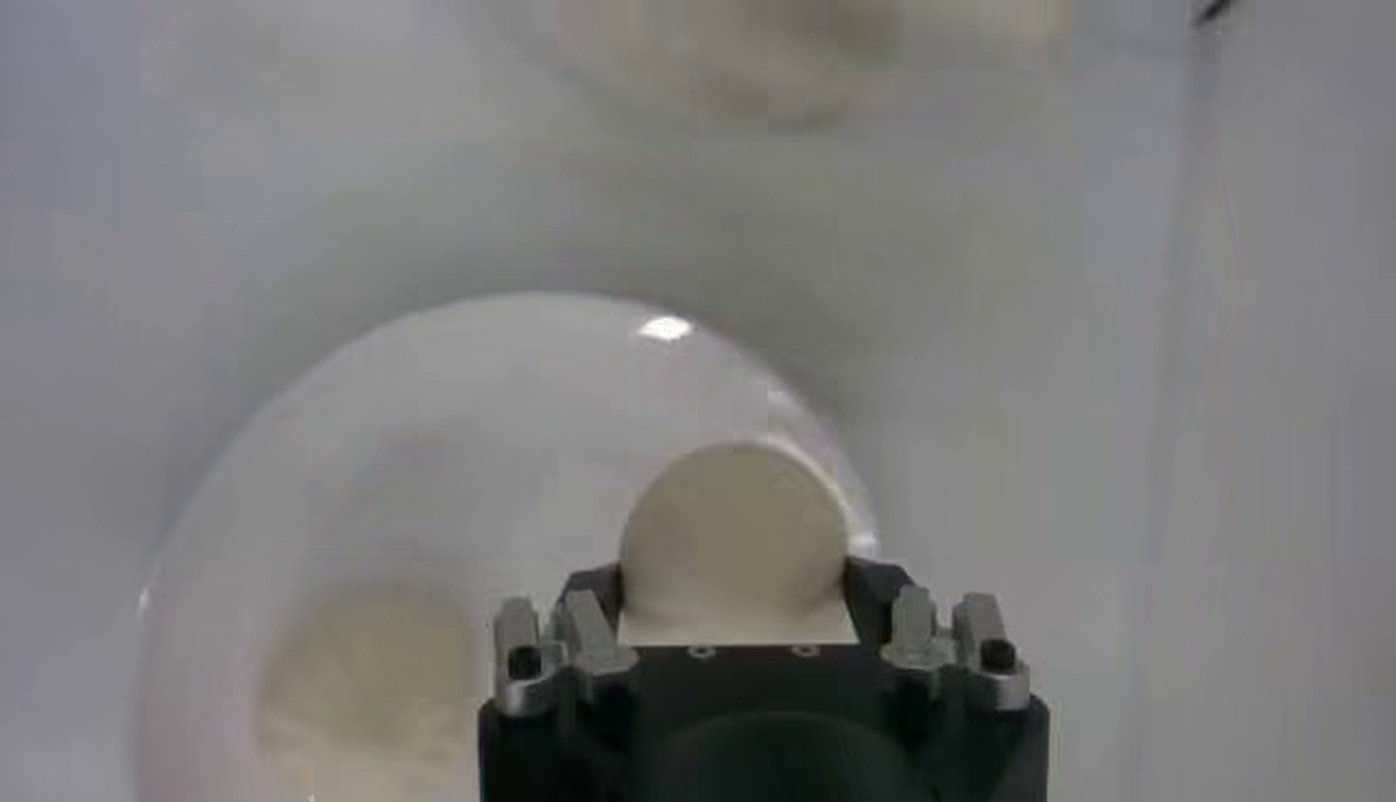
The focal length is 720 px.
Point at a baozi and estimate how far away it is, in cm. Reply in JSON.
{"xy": [731, 537], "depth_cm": 22.2}
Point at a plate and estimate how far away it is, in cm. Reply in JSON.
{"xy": [395, 482], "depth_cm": 29.5}
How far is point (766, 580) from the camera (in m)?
0.220
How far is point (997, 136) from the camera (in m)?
0.383
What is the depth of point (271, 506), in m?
0.279
